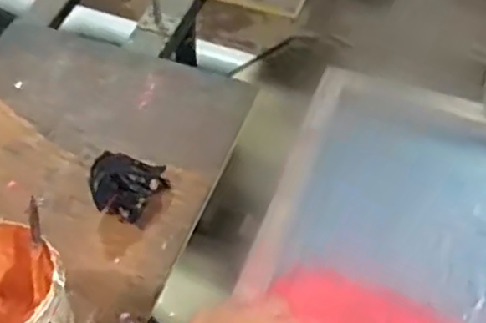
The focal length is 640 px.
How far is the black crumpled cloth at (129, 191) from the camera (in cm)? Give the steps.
Edge pixels: (90, 166), (170, 189)
Real size ~ 9.8 cm
Size in pixels = sqrt((170 - 90)**2 + (189 - 166)**2) = 83 px
Distance = focal length * real size / size in pixels = 640 * 9.8 / 83 = 75.6 cm
